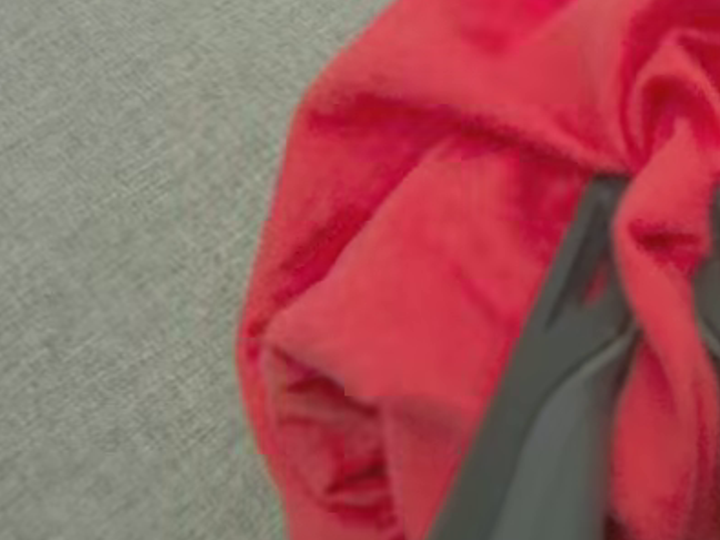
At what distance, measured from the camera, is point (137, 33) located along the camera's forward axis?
0.26 meters

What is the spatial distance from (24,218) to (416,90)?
145 millimetres

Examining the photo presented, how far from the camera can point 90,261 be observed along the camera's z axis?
21.9cm

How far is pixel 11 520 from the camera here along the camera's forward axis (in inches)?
7.48

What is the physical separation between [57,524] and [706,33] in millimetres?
149

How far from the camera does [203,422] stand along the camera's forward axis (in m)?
0.19

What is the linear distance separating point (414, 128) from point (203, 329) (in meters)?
0.10

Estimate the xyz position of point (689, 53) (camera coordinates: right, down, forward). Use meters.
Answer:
(0.035, -0.024, 0.091)

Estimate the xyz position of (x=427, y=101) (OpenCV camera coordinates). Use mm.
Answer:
(8, -21, 109)

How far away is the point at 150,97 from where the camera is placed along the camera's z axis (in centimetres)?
24.4

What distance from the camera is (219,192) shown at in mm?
220

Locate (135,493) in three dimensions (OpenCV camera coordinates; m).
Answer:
(-0.038, 0.039, 0.186)

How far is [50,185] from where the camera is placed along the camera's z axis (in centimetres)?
23.5

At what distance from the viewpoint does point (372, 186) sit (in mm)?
120

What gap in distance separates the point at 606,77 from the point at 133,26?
0.647 ft

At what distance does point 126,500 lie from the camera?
7.31 inches
